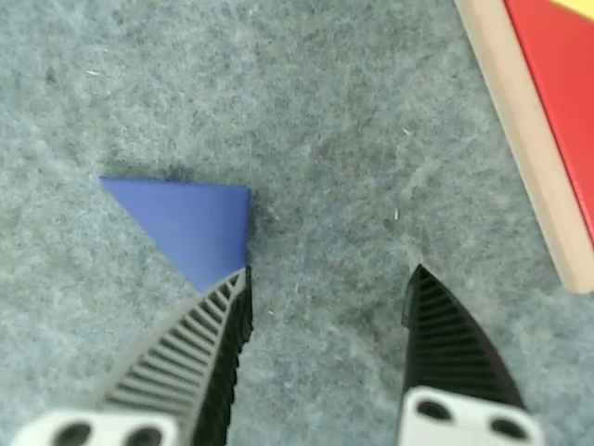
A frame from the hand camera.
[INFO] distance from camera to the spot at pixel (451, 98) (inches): 6
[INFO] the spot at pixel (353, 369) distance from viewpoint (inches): 6
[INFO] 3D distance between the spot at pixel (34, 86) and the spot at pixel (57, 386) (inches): 4
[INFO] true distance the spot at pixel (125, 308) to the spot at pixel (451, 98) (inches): 5
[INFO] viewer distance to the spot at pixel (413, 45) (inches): 6
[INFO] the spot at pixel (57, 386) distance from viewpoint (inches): 6
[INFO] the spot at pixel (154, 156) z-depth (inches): 6
